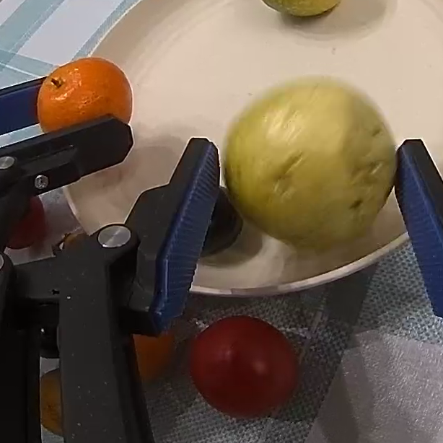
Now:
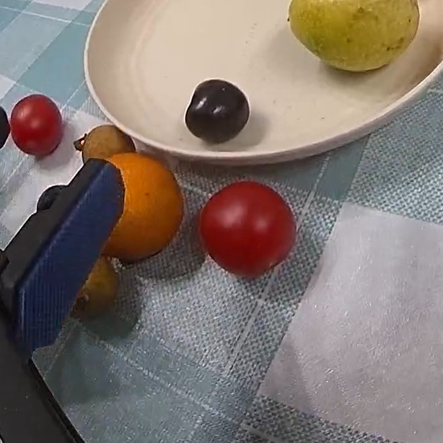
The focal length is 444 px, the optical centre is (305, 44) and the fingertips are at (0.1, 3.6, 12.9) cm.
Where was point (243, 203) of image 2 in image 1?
[237, 342]
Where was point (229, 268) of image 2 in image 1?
[223, 410]
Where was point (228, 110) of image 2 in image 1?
[219, 223]
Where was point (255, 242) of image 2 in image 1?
[252, 384]
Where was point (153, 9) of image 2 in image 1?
[137, 73]
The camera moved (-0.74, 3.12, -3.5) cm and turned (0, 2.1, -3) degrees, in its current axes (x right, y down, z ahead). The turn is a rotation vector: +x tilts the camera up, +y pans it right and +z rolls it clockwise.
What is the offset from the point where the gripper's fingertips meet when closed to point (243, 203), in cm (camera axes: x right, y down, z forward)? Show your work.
Same point in image 1: (237, 342)
Lens distortion: too large to triangulate
Estimated depth ≈ 13.1 cm
Right of the camera ≈ -1.9 cm
Down from the camera ≈ 5.0 cm
From the fingertips = (right, down, depth) - fingertips = (-1.9, 5.0, 13.1) - (0.1, 3.6, 12.9) = (-2.0, 1.4, 0.2) cm
Would closing now pinch that exact spot? maybe
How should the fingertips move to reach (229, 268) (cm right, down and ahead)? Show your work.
Same point in image 1: (223, 410)
Lens distortion: too large to triangulate
Estimated depth ≈ 12.4 cm
Right of the camera ≈ -2.4 cm
Down from the camera ≈ 7.0 cm
From the fingertips = (right, down, depth) - fingertips = (-2.4, 7.0, 12.4) - (0.1, 3.6, 12.9) = (-2.5, 3.4, -0.5) cm
Would closing now pinch that exact spot? no
